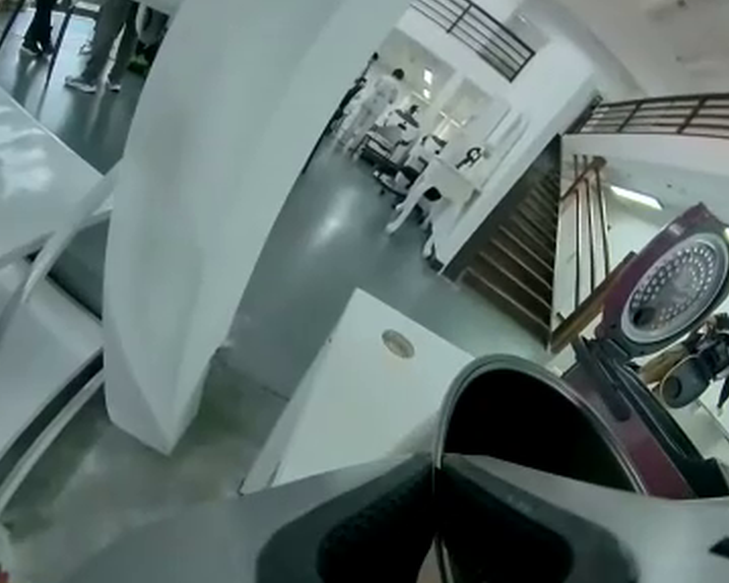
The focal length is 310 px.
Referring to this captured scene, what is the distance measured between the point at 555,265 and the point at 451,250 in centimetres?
176.2

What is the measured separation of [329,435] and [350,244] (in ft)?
6.452

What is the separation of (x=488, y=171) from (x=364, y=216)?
1158 mm

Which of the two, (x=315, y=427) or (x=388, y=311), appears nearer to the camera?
(x=315, y=427)

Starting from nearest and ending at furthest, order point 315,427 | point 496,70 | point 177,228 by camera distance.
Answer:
1. point 315,427
2. point 177,228
3. point 496,70

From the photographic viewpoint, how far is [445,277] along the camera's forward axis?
2.500 meters

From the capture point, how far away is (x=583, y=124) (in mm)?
4398

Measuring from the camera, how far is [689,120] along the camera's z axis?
2.053 m

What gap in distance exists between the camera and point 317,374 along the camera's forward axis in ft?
1.130

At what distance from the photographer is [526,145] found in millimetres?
1988

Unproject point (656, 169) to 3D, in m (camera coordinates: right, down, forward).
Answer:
(3.365, -1.547, 2.477)

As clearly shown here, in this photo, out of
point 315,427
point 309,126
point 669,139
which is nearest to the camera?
point 315,427

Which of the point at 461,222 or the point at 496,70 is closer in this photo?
the point at 461,222

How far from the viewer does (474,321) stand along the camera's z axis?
7.410 ft

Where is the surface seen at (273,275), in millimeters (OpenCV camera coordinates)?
(-457, -82, 1545)

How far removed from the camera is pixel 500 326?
2.451 m

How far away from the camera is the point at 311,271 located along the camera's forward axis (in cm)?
173.0

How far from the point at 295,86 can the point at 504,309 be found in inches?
110.47

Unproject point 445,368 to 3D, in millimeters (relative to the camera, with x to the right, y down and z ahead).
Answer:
(130, 126, 474)

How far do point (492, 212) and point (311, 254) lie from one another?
1.401 metres

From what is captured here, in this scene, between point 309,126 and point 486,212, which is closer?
point 309,126

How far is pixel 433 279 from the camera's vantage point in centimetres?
246.4

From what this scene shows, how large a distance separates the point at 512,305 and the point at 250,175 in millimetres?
2805
